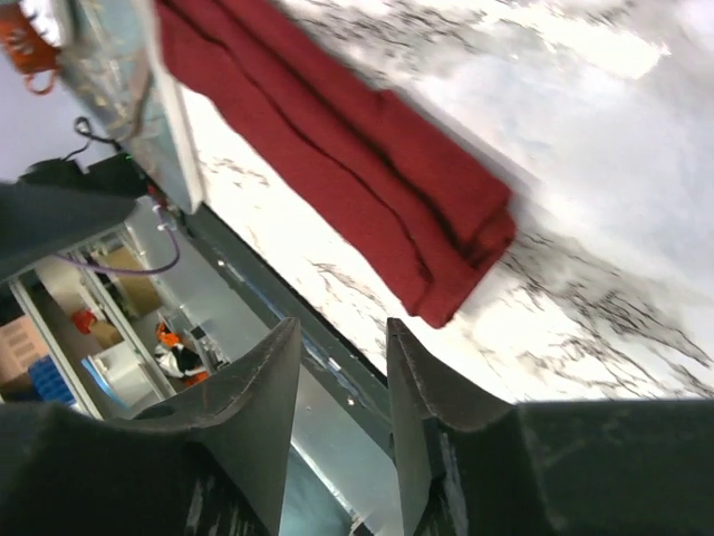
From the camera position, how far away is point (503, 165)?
17.2cm

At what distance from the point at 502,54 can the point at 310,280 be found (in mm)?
263

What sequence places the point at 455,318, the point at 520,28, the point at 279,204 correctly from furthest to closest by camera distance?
the point at 279,204 > the point at 455,318 > the point at 520,28

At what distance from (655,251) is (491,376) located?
13.1 centimetres

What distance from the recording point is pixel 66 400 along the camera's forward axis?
2143mm

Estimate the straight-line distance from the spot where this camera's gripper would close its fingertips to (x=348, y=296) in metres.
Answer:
0.19

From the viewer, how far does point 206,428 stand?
0.06 meters

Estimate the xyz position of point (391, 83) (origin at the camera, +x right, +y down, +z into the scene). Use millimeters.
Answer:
(14, -83, 193)

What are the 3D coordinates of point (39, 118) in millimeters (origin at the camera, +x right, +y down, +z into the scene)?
(-542, -256, 732)

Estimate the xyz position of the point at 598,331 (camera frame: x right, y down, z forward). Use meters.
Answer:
(0.099, 0.025, 0.181)

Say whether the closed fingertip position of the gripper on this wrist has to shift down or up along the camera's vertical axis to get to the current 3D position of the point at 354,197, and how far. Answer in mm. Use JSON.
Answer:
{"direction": "up", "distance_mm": 56}

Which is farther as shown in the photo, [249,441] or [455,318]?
[455,318]

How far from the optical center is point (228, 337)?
801mm

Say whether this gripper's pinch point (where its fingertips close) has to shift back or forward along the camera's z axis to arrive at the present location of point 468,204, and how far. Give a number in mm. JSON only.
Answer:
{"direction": "forward", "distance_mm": 24}

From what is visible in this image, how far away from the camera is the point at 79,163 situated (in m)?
0.56

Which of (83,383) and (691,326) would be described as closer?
(691,326)

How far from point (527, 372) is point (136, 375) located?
2.35 meters

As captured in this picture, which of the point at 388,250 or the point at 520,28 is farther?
the point at 388,250

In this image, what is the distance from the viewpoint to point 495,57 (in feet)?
0.49

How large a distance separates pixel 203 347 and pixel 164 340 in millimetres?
1477

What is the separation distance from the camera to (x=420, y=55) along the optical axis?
0.17 metres

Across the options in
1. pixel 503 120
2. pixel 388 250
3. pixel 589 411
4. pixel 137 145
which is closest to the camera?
pixel 589 411

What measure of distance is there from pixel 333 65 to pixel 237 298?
17.64 inches

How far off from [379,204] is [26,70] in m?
0.65

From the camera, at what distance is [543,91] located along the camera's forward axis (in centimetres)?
14.5

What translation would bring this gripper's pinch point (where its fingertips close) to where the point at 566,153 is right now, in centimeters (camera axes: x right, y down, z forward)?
(7.7, -6.0, 0.2)

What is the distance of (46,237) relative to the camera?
0.562 ft
